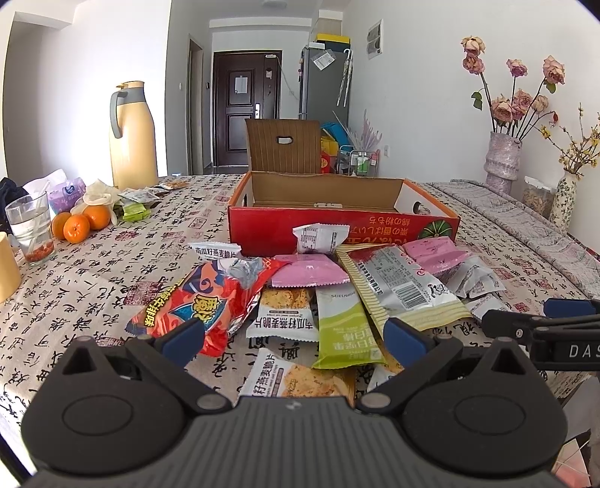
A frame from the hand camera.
Query: Distance from camera to the yellow thermos seen at x=133, y=139 minus distance to the green packet seen at x=342, y=330: what is it? Tell me briefly.
Result: About 38.4 cm.
Query: hey which is further back, the open red cardboard box seen at x=373, y=228 or the long striped packet seen at x=404, y=289
Answer in a sentence.
Result: The open red cardboard box, it's more distant.
Query: For point x=195, y=241 and the red-orange chip bag seen at x=203, y=304, which is farther from the camera? Answer in a sentence.
Result: My answer is point x=195, y=241.
Query: Depth of point x=180, y=92 from the viewer? Answer in a sentence.
Result: Its depth is about 271.5 cm.
